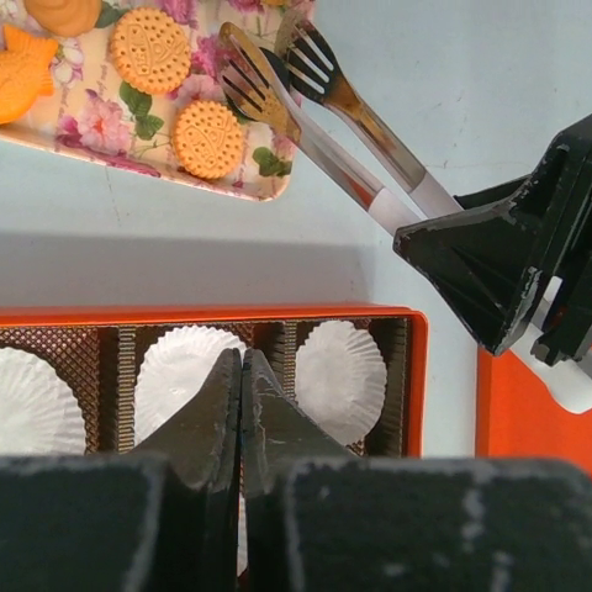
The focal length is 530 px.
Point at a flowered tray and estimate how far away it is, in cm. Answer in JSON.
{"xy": [101, 123], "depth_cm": 31.2}
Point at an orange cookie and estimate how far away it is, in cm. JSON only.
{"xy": [207, 130], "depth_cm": 33.1}
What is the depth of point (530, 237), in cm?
19.8
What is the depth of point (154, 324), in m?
0.300
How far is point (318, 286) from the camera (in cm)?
39.7
